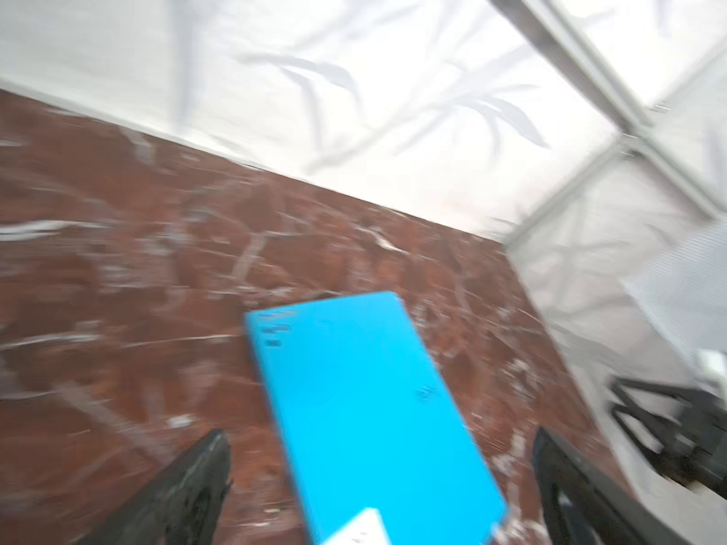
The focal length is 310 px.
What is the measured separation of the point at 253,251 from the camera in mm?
413

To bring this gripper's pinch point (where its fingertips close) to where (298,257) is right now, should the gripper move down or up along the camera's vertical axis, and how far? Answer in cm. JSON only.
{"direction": "up", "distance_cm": 7.0}

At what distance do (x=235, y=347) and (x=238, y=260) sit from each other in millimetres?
110

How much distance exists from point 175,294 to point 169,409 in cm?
11.1

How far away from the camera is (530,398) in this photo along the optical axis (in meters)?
0.533

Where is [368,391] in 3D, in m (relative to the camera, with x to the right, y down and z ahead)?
(0.007, 0.134, 0.370)

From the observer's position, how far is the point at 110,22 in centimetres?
37.4

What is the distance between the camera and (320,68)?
0.453 metres

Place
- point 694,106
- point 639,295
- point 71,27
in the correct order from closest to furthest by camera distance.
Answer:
point 71,27
point 639,295
point 694,106

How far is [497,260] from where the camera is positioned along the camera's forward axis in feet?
2.506

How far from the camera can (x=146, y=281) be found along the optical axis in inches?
12.92

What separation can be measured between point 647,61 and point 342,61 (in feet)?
1.859

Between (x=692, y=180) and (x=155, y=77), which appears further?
(x=692, y=180)

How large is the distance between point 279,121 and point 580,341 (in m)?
0.767

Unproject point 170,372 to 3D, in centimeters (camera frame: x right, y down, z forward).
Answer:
(-17.8, 8.7, 29.4)

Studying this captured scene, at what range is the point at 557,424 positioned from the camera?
0.530 m

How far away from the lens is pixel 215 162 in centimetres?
46.7

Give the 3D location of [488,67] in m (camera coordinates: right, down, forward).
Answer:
(0.210, -0.321, 0.498)

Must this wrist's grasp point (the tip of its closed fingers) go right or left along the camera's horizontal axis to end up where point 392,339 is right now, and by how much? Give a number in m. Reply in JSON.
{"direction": "right", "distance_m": 0.038}

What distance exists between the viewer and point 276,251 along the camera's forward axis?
0.432 metres

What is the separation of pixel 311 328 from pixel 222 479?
0.922 feet

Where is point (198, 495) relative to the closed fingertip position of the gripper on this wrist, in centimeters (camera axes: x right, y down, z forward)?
(-4.8, 0.4, -1.1)

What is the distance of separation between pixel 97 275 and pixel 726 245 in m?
0.909

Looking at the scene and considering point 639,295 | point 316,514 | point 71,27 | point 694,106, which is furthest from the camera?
point 694,106

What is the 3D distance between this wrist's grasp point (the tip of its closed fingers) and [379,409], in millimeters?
291

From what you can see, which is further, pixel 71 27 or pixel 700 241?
pixel 700 241
